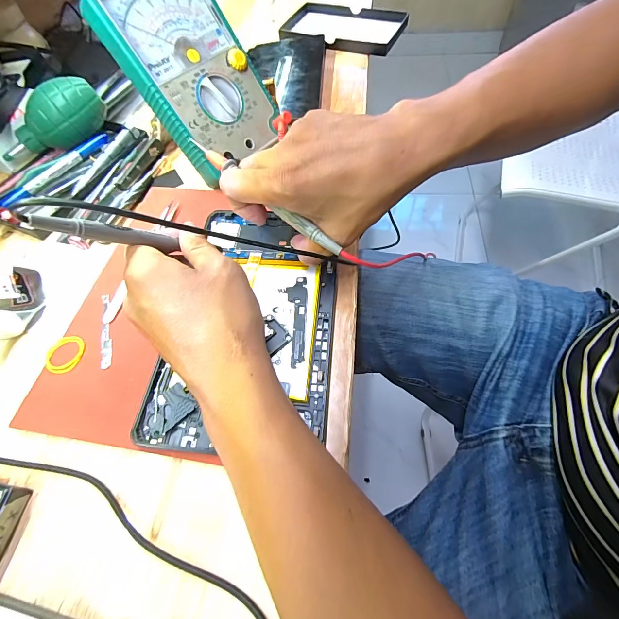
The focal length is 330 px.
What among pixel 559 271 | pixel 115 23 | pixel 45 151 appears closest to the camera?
pixel 115 23

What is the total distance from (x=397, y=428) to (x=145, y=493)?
31.38 inches

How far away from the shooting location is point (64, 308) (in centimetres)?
27.8

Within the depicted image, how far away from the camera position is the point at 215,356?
0.175 metres

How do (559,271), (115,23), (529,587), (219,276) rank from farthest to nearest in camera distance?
(559,271) → (529,587) → (115,23) → (219,276)

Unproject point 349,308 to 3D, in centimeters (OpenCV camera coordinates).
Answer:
(3.2, -0.1, 26.6)

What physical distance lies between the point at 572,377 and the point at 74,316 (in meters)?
0.444

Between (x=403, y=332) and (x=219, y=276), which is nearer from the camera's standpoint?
(x=219, y=276)

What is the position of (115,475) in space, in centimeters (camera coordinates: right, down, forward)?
(-12.6, 10.8, 21.4)

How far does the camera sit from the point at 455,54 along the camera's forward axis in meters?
2.053

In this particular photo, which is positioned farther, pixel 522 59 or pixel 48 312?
pixel 48 312

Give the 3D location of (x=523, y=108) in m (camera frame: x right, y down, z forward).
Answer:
(0.144, -0.135, 0.222)

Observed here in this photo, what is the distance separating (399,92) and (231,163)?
241.8cm

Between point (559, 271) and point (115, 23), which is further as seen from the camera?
point (559, 271)

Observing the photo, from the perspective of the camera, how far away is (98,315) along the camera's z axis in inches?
10.64

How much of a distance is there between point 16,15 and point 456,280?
702mm

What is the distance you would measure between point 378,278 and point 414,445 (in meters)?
0.674

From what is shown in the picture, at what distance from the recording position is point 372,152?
0.207 m

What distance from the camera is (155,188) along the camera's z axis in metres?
0.348

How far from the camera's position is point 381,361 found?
15.30 inches

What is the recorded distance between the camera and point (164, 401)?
8.79 inches

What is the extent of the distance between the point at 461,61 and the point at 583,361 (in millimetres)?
2505

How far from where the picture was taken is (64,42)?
1.780 ft
